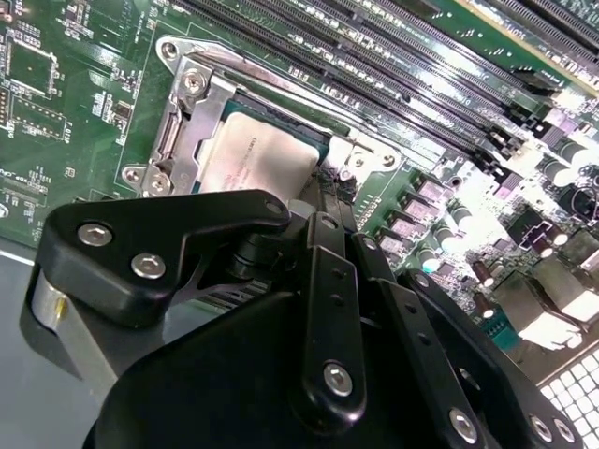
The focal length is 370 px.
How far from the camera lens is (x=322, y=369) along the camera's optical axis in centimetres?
6.3

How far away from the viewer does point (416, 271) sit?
0.403ft

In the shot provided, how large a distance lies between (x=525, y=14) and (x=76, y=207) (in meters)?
0.144

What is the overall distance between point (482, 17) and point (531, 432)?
105 millimetres

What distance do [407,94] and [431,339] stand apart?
0.305 feet

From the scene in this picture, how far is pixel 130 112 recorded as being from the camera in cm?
14.6

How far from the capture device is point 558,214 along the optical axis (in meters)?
0.165

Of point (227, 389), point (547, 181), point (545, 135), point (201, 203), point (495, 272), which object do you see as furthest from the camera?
point (495, 272)

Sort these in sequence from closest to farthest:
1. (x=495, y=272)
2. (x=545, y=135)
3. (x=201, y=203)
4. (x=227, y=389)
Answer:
(x=227, y=389), (x=201, y=203), (x=545, y=135), (x=495, y=272)

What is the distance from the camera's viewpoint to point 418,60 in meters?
0.132

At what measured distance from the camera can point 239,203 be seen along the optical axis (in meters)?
0.105

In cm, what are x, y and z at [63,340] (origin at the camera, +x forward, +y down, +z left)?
(7.4, 2.4, 4.7)

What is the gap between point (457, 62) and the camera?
0.431ft

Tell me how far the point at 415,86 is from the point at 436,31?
1.9 centimetres

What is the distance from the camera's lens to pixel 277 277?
0.362 ft

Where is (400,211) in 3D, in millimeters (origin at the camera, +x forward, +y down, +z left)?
(166, -5, -46)

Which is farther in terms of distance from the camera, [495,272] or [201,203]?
[495,272]

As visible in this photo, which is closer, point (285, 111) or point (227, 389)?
point (227, 389)

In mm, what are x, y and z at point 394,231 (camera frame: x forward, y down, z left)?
(170, 4, -44)

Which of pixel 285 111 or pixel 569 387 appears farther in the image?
pixel 569 387

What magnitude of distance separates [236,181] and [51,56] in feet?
0.266

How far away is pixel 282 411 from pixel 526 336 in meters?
0.154

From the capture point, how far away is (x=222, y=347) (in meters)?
0.067
